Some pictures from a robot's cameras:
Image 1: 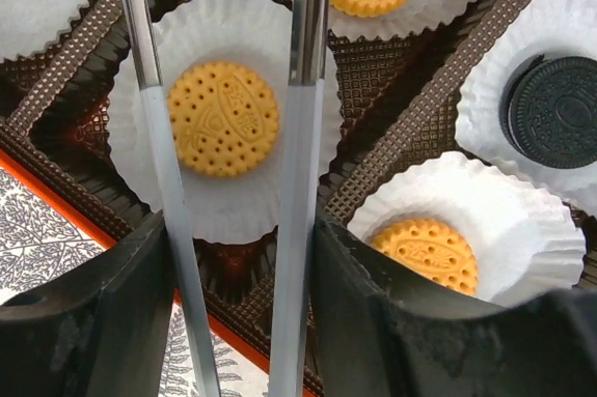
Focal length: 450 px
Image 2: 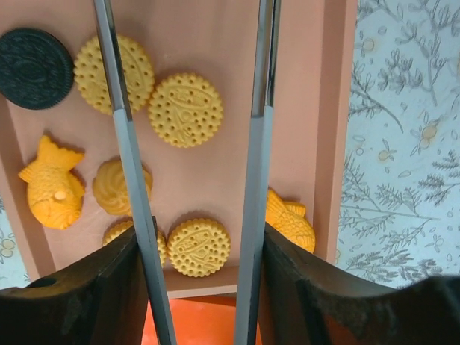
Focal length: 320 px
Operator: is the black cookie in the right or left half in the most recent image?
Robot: left
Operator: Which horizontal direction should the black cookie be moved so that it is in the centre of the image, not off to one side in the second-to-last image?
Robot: left
